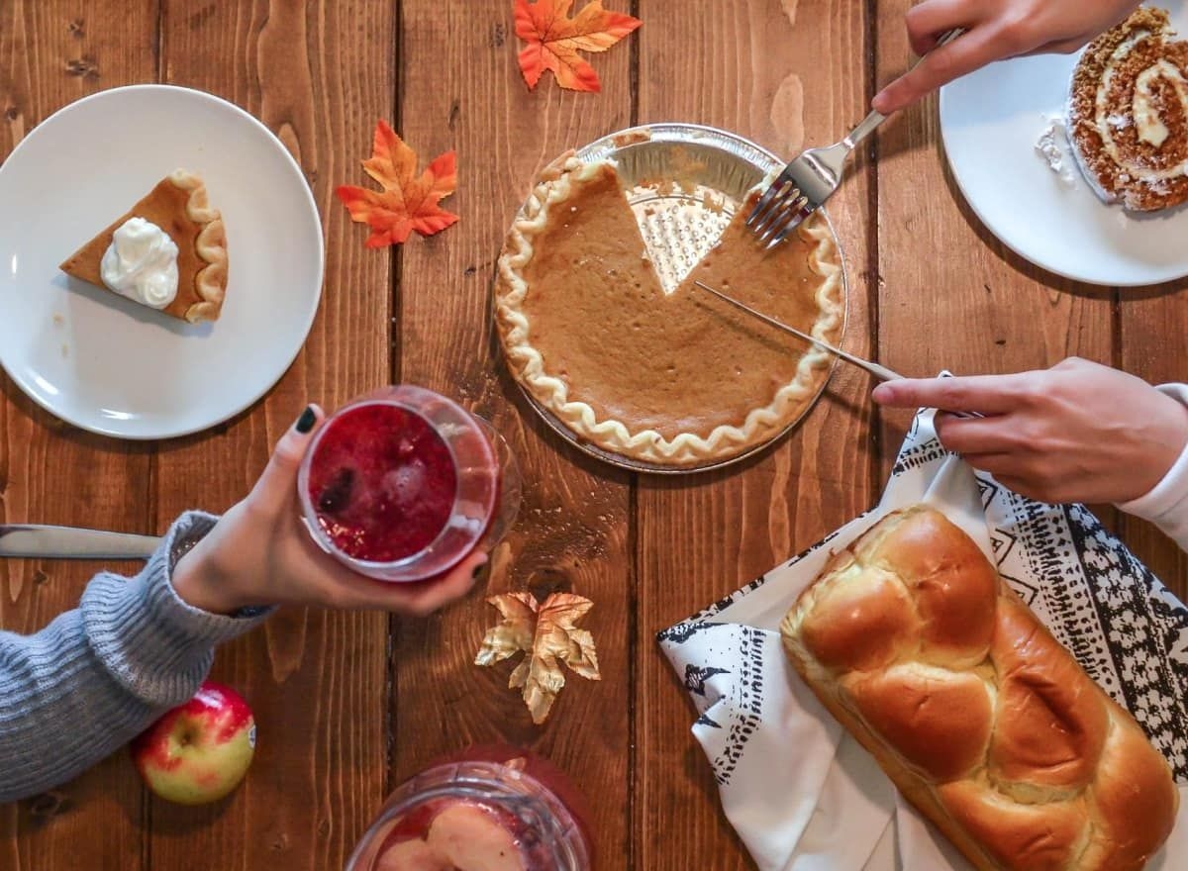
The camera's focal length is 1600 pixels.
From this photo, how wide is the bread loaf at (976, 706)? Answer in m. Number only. 0.124
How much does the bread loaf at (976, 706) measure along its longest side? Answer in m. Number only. 0.253
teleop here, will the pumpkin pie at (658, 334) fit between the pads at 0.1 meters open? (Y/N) N
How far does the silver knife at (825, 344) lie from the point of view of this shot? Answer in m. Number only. 0.988
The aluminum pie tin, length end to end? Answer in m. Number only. 0.224
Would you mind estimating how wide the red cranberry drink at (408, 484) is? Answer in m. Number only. 0.103
